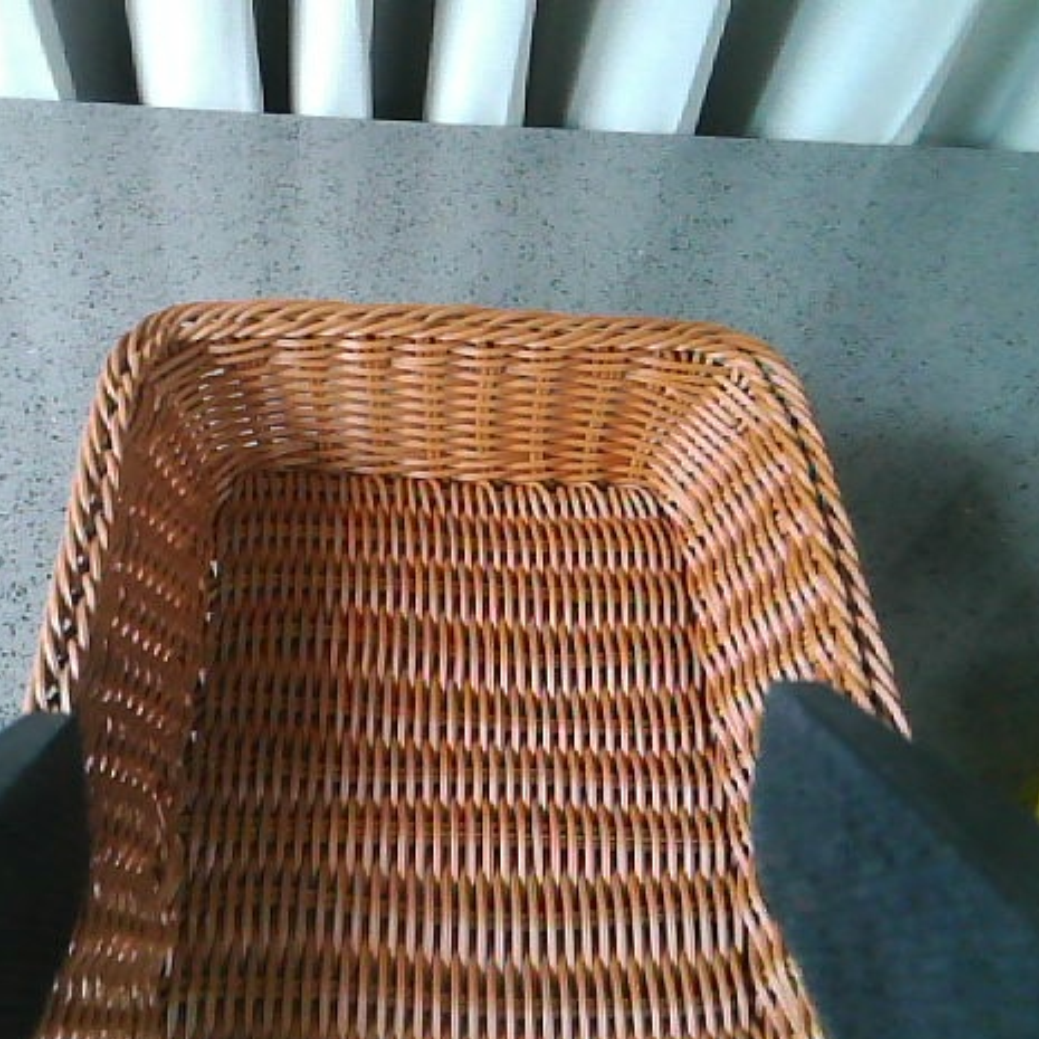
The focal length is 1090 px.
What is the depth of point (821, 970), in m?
0.094
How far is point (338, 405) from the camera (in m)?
0.403
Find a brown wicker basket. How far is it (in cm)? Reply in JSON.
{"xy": [434, 597], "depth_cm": 38.5}
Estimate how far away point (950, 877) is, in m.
0.077
